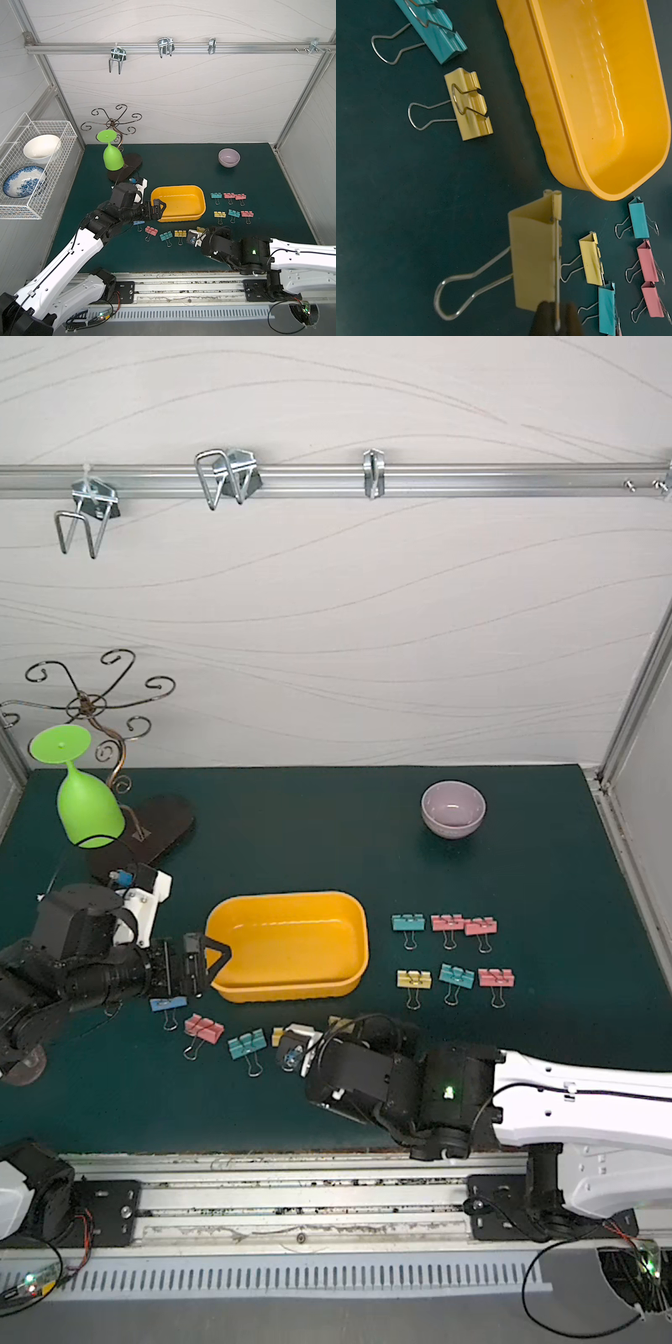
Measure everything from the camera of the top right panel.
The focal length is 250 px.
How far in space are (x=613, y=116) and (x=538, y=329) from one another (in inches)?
12.22

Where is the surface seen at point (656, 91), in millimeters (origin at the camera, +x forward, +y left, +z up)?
(279, -185, 86)

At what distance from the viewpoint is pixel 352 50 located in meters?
0.197

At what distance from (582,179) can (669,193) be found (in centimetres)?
29.6

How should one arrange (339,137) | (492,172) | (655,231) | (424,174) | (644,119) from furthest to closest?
(655,231) > (644,119) > (492,172) > (424,174) > (339,137)

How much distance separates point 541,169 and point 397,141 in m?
0.137

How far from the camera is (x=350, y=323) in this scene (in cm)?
18.5

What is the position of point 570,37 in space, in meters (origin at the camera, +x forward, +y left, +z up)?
(0.294, -0.081, 0.145)

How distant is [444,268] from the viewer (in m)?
0.215

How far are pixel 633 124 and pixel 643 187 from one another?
10.7 cm

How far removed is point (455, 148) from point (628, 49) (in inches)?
9.35

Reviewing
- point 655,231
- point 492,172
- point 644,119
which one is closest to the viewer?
point 492,172

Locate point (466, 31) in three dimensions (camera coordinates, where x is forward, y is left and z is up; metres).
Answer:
(0.238, 0.031, 0.114)

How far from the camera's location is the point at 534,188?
263mm

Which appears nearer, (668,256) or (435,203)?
(435,203)

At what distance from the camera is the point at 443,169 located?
0.221 metres

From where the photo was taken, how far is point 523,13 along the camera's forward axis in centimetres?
20.8

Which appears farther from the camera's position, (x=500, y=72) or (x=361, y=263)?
(x=500, y=72)

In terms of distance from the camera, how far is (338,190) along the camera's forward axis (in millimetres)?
188

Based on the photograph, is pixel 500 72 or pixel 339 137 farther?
pixel 500 72

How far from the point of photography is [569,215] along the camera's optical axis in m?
0.285

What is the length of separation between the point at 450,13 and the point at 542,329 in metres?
0.238

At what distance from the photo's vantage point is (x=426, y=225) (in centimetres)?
21.1
